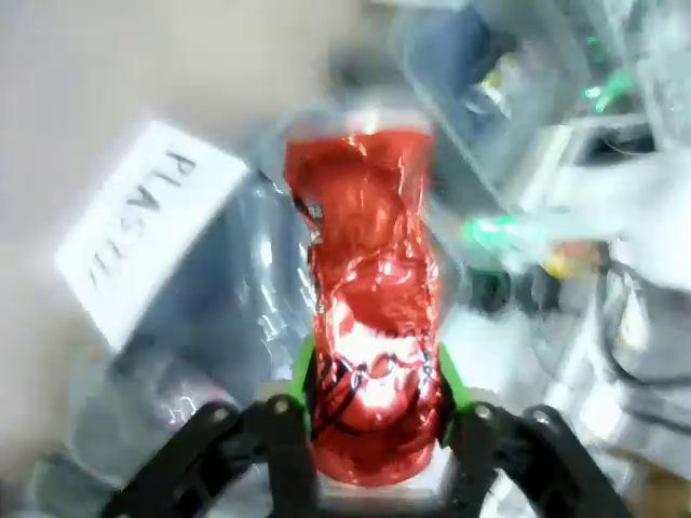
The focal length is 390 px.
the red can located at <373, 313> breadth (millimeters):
39
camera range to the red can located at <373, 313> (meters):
0.12
